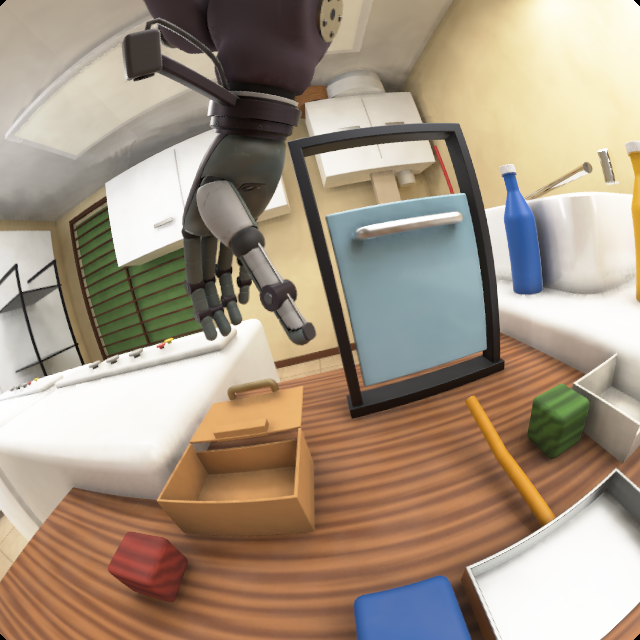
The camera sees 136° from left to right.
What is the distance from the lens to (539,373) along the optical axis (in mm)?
276

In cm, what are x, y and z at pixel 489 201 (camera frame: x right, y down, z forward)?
(119.2, -83.4, 151.5)

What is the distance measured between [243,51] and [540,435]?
0.36 meters

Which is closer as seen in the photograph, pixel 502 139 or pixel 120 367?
pixel 120 367

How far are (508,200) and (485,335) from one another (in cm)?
28.5

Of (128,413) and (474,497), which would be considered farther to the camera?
(128,413)

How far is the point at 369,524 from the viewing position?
6.69 inches

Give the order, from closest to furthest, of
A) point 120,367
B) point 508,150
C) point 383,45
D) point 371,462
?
point 371,462 → point 120,367 → point 508,150 → point 383,45

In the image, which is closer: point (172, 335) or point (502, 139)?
point (502, 139)

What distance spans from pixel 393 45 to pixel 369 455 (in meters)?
2.55

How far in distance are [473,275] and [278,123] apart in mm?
279

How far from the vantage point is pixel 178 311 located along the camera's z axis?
8.165 ft

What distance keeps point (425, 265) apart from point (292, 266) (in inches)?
89.86

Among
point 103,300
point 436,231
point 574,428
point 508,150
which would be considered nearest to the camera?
point 574,428

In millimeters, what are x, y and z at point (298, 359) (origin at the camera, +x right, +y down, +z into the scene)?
(-217, 399, 2706)

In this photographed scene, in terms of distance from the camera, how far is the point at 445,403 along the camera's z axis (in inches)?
11.74

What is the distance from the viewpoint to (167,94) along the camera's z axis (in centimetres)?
120.7

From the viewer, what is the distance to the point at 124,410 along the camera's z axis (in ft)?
1.05

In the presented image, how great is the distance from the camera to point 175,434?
267 millimetres

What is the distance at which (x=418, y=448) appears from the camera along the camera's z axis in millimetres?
241

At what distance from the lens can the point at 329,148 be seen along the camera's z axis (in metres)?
0.27

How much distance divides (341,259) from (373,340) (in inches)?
3.97

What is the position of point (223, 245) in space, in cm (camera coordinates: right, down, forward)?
(-9.3, -7.2, 24.2)
